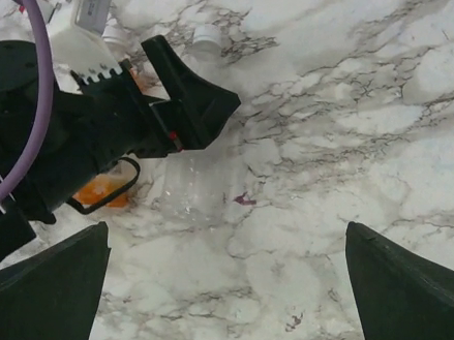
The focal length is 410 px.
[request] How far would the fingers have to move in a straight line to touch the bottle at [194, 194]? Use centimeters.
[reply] 32.3 centimetres
